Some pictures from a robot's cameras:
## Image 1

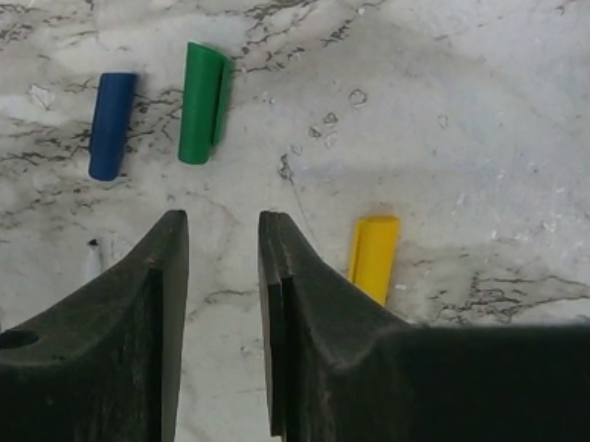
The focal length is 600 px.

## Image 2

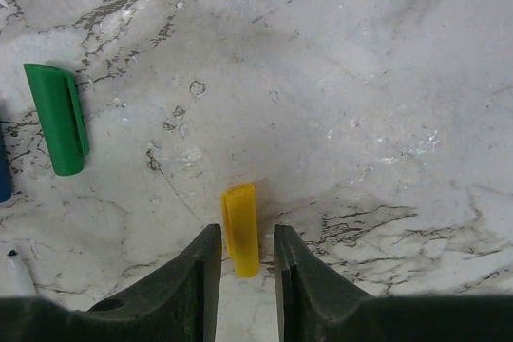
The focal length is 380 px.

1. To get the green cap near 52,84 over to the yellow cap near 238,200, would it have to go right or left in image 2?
right
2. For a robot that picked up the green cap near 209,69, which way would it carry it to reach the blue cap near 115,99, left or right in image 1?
left
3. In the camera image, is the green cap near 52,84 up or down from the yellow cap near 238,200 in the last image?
up
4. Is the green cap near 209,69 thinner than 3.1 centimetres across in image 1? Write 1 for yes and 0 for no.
1
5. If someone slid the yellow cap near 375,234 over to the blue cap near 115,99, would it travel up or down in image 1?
up
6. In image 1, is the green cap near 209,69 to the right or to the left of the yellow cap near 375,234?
left
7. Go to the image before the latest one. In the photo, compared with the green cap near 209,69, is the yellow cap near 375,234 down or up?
down
